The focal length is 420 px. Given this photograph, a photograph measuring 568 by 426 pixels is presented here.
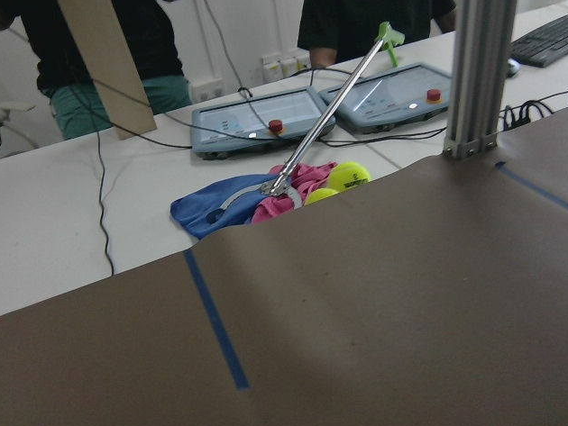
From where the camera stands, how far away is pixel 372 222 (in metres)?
0.510

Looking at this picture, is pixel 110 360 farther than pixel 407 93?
No

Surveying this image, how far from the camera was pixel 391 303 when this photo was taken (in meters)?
0.404

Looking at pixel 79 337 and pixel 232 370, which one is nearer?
pixel 232 370

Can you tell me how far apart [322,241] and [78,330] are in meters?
0.275

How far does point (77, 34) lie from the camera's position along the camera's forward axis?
31.60 inches

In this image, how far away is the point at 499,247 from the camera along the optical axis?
449mm

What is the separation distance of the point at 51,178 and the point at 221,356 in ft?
2.145

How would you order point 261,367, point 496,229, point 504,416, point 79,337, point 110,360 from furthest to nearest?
1. point 496,229
2. point 79,337
3. point 110,360
4. point 261,367
5. point 504,416

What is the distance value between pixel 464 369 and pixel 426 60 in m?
0.930

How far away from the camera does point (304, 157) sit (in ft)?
2.611

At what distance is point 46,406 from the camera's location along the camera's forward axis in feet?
1.163

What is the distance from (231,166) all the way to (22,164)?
1.578 ft

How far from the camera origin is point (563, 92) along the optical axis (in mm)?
870

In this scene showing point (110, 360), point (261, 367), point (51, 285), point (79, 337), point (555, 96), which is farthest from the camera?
point (555, 96)

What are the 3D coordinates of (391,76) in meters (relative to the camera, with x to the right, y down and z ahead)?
(0.260, -0.331, 1.017)

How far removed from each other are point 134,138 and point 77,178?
169 mm

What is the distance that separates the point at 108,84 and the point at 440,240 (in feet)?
2.353

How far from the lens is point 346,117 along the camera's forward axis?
2.853 feet

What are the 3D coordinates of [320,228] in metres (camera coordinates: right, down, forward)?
(0.045, 0.019, 0.512)

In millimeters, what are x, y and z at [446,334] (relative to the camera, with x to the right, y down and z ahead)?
(143, 107, 367)

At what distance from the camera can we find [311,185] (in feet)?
2.190

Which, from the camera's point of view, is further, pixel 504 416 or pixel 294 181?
pixel 294 181
